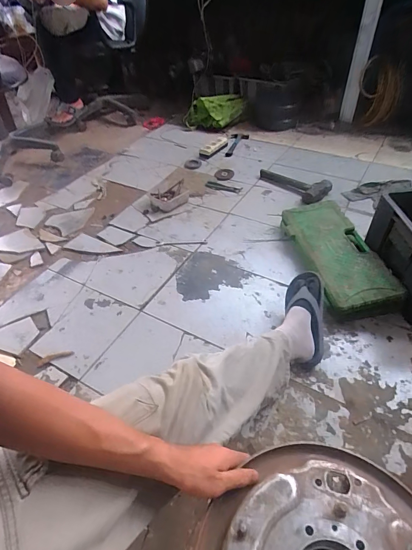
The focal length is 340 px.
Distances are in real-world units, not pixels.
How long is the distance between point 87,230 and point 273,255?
2.383 feet

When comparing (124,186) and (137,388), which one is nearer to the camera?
(137,388)

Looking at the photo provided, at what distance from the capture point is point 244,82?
1826 millimetres

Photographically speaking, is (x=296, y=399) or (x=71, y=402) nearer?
(x=71, y=402)

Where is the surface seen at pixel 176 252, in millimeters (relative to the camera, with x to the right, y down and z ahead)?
(-105, -78, 1178)

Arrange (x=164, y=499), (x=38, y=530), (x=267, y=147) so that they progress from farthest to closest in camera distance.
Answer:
(x=267, y=147) → (x=164, y=499) → (x=38, y=530)

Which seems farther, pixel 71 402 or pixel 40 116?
pixel 40 116

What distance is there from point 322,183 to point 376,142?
23.28 inches

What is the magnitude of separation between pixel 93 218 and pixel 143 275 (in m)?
0.412

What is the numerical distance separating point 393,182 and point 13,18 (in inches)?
78.51

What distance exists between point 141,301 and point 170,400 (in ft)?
1.882

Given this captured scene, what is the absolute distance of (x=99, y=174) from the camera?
161.6 cm

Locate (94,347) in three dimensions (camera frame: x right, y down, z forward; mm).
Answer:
(-300, 196, 903)

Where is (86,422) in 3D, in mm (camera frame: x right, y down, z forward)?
(-127, 157, 357)

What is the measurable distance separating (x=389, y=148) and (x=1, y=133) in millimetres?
1836

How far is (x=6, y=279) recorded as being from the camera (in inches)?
43.41

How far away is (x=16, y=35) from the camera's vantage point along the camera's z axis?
5.718 ft

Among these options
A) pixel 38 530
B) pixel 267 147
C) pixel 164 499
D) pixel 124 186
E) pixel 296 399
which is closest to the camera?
pixel 38 530

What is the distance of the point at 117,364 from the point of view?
87.2 cm

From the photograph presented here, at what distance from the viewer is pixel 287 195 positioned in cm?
139.5

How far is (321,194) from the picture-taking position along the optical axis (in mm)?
1354

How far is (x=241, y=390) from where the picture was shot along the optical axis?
0.625 metres

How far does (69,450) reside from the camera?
345 millimetres
